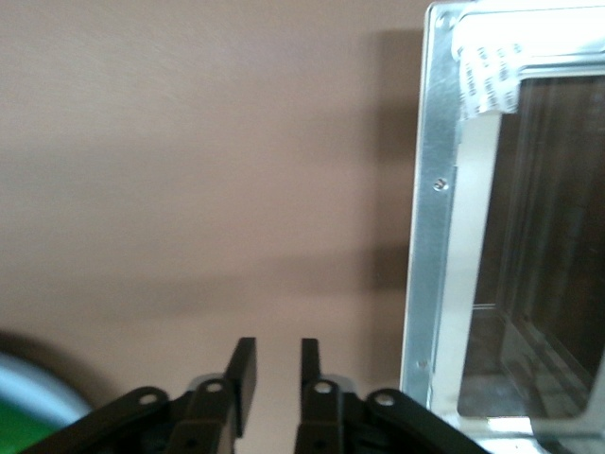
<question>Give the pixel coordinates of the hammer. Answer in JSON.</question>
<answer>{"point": null}</answer>
<question>Is there a door in this image? Answer in JSON.</question>
<answer>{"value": true}</answer>
